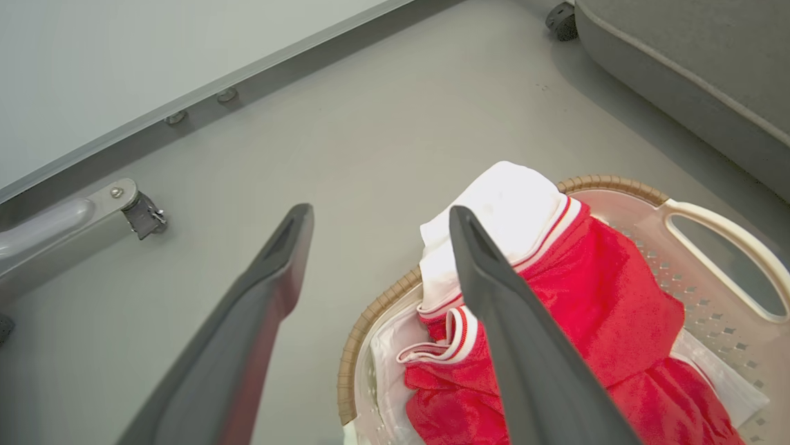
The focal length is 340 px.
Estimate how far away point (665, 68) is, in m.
0.377
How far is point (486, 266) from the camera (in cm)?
9.1
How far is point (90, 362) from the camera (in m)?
0.436
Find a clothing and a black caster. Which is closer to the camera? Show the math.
Clothing: at (606, 306), depth ≈ 25.4 cm
Black caster: at (144, 213), depth ≈ 47.6 cm
Depths: 25.4 < 47.6
Answer: clothing
